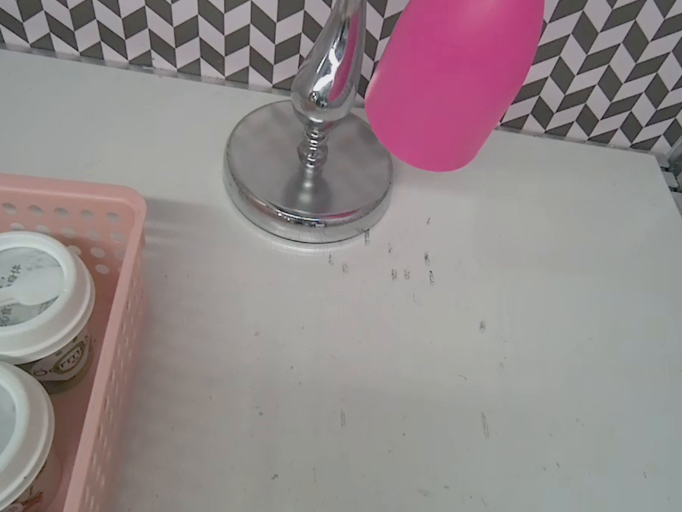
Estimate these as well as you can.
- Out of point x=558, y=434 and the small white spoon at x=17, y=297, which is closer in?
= small white spoon at x=17, y=297
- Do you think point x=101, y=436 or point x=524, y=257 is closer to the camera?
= point x=101, y=436
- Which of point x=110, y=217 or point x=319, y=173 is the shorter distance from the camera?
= point x=110, y=217
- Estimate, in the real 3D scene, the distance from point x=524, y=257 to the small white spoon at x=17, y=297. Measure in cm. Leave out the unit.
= 39.2
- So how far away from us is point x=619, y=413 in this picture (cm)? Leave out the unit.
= 39.1
